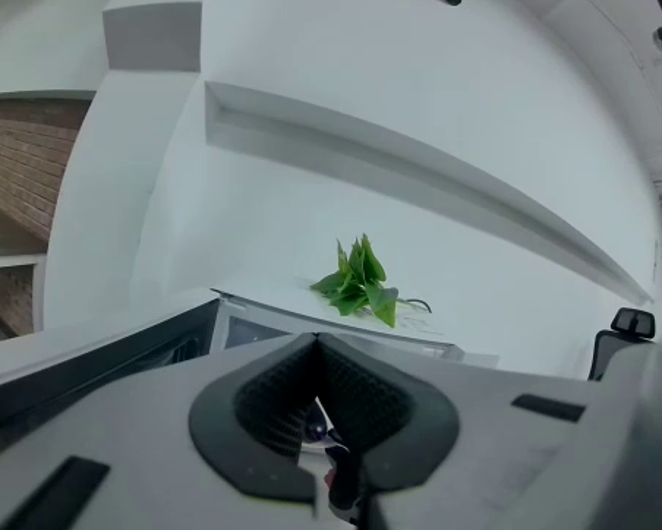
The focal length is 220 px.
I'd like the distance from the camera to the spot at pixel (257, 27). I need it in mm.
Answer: 430 millimetres
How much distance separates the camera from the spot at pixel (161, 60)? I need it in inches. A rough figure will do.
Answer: 14 inches
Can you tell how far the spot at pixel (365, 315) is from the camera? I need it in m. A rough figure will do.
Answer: 0.34 metres
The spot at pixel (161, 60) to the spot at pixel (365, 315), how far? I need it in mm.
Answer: 846 millimetres
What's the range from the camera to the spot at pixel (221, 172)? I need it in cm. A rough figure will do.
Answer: 63 centimetres
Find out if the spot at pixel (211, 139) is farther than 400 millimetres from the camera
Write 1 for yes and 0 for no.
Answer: 1
